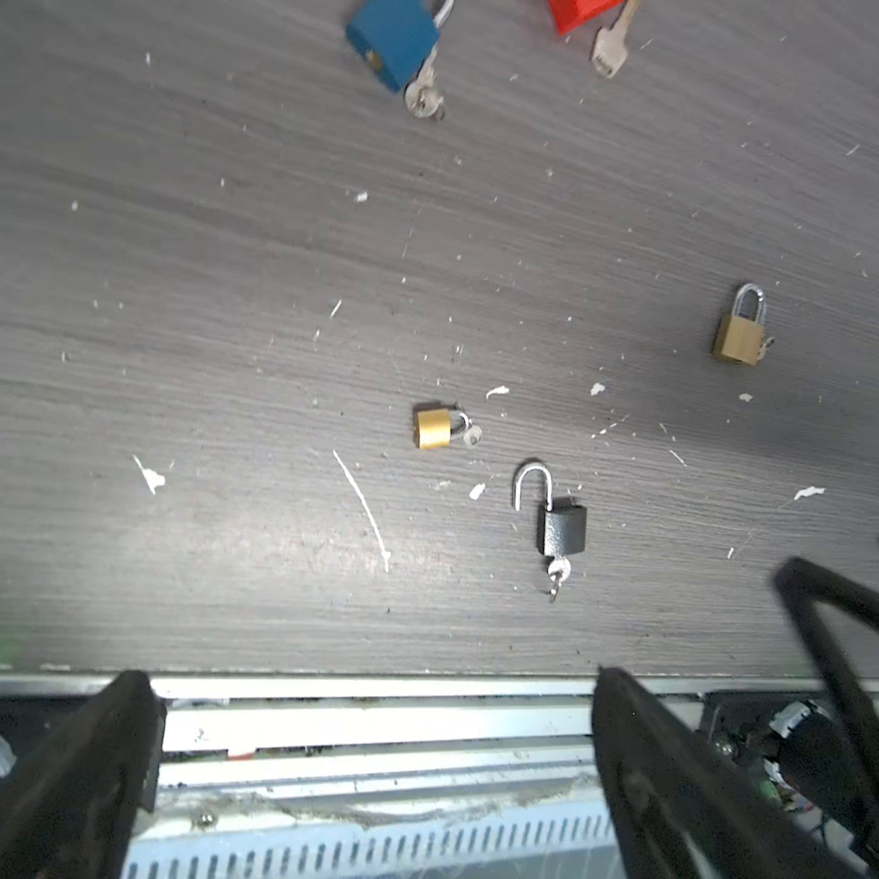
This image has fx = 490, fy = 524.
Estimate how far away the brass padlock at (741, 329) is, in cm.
34.9
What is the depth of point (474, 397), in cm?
30.4
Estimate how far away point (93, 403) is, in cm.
24.3
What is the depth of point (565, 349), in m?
0.319
